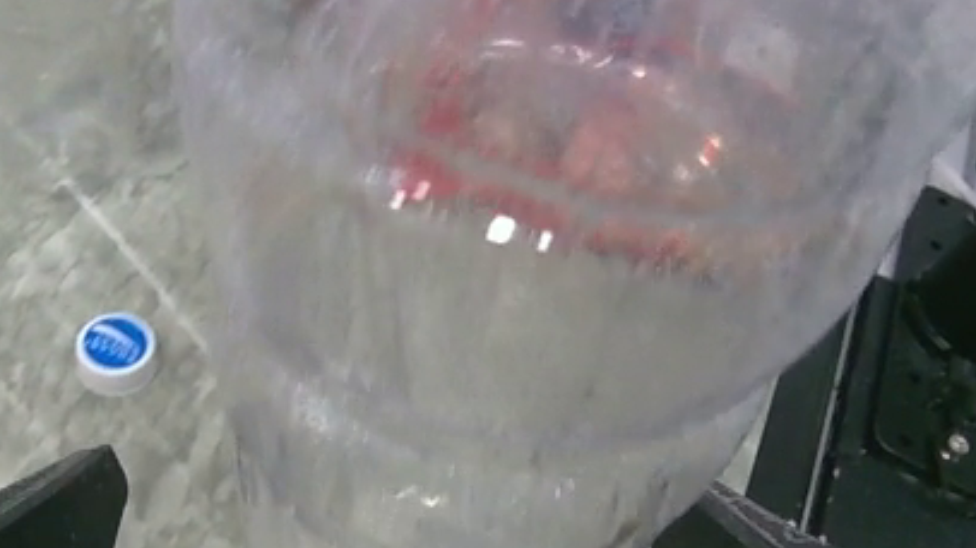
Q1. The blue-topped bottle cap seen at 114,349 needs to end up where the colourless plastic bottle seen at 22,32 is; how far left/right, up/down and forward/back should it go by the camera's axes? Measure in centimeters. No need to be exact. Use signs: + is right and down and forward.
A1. (-7, -15, +7)

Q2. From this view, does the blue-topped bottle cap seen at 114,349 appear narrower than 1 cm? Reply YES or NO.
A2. NO

